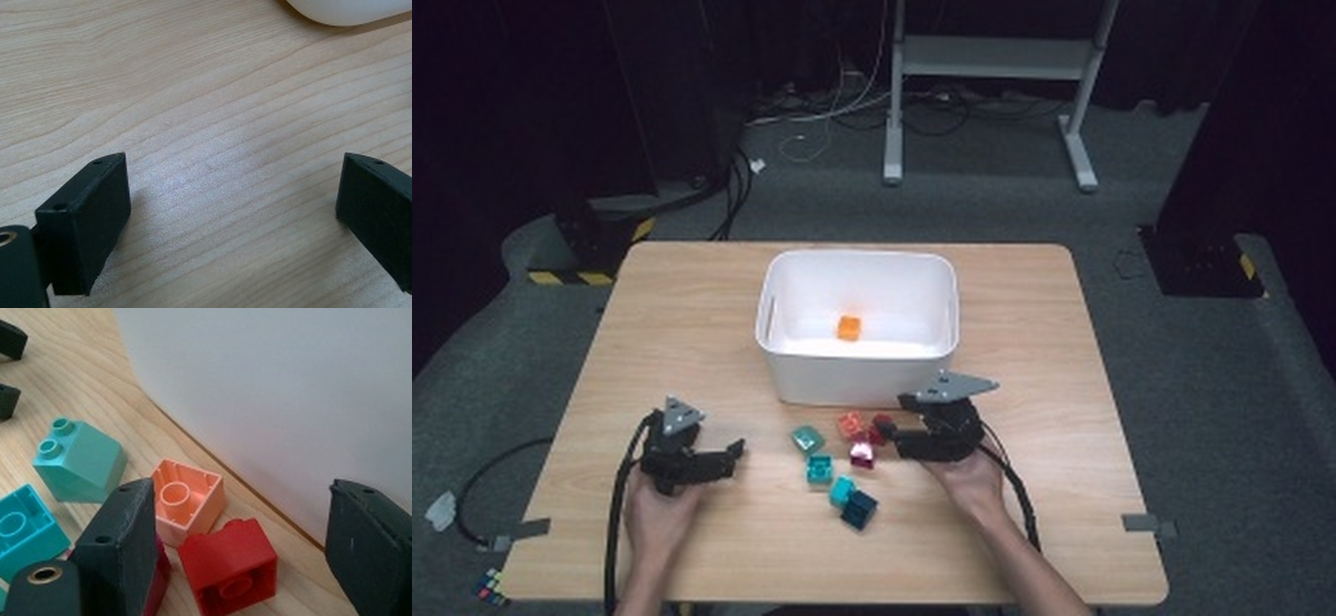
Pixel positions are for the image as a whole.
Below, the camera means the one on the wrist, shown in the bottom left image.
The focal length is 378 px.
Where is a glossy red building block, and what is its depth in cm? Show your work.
Location: (229, 568)
Edge pixels: (188, 583), (274, 550)
Apparent span = sqrt((274 - 188)^2 + (583 - 550)^2) = 92 px
True span ≈ 3.2 cm
Distance from the camera = focal length * true span / apparent span = 378 * 3.2 / 92 = 13.1 cm
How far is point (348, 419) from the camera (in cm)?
10.0
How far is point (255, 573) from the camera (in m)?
0.138
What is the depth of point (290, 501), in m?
0.153
